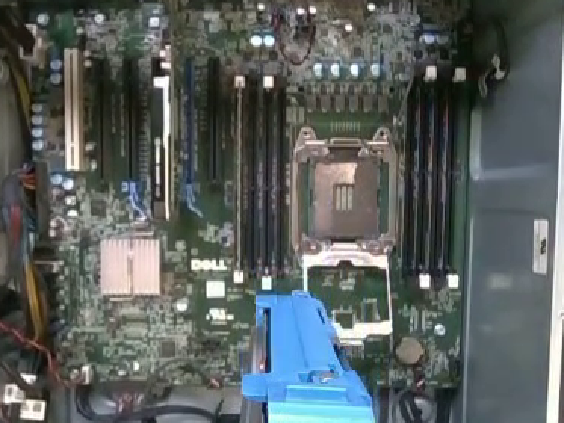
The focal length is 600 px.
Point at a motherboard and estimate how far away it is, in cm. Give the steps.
Position in the image: (268, 139)
Endpoints: (40, 178), (464, 178)
Size in pixels = 464 − 40 = 424 px
Actual size ≈ 31.5 cm
Distance from the camera = focal length × actual size ÷ size in pixels = 600 × 31.5 ÷ 424 = 44.6 cm
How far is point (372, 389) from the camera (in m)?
0.463
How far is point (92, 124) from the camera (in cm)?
44.2
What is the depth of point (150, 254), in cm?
44.4
